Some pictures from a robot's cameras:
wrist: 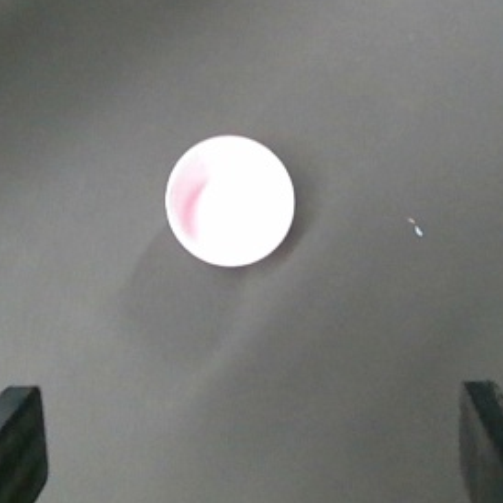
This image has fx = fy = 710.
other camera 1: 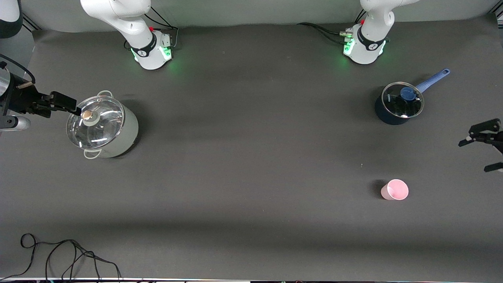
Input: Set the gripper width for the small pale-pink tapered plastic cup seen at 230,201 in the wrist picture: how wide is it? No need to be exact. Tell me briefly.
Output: It measures about 78 millimetres.
